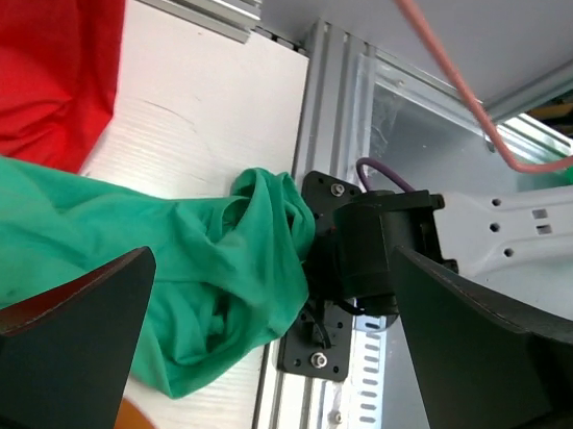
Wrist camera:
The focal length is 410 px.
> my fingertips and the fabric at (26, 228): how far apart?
16.1 cm.
